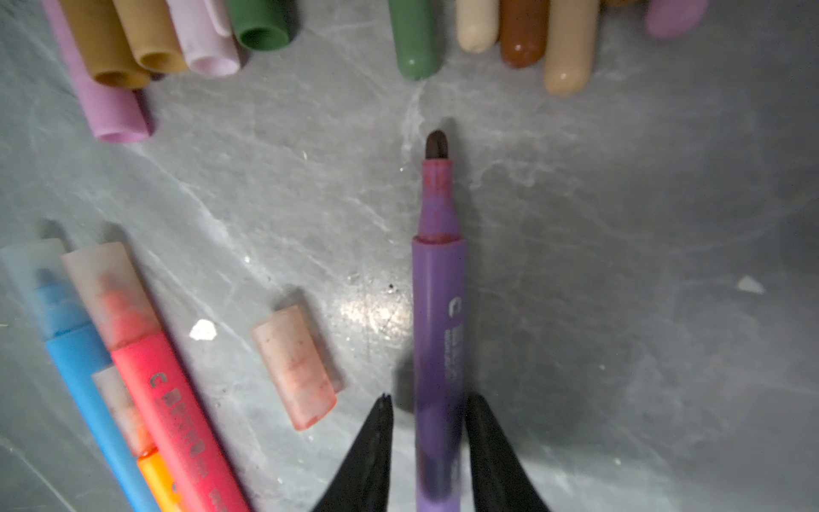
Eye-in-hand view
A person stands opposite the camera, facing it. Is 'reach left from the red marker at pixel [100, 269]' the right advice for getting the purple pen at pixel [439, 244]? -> yes
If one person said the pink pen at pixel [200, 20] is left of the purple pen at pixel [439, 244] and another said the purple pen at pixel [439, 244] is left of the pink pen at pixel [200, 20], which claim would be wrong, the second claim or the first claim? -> the second claim
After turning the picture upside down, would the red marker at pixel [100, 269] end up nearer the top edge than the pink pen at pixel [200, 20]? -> yes
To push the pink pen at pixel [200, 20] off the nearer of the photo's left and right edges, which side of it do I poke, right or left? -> right
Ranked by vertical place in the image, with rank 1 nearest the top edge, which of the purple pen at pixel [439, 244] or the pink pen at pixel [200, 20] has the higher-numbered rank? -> the purple pen
